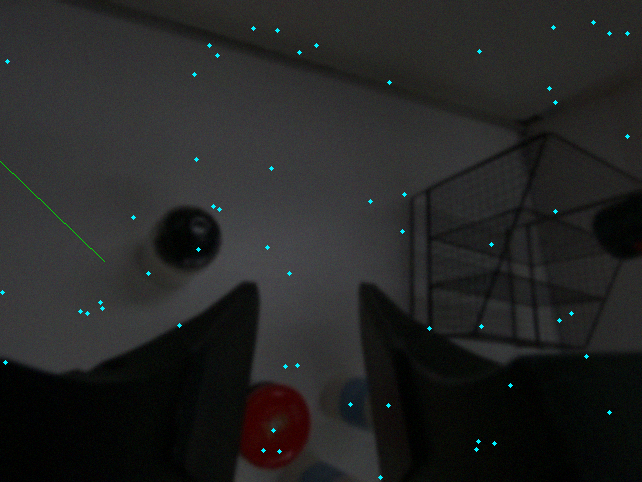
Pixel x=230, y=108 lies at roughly 515 mm from the camera.
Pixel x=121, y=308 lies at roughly 402 mm from the camera.
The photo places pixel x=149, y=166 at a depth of 448 mm.
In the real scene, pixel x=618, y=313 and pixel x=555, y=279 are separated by 123 mm, point to point.
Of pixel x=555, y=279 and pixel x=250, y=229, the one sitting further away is pixel x=555, y=279.
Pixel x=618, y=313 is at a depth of 755 mm.
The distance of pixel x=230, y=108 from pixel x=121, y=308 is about 283 mm.
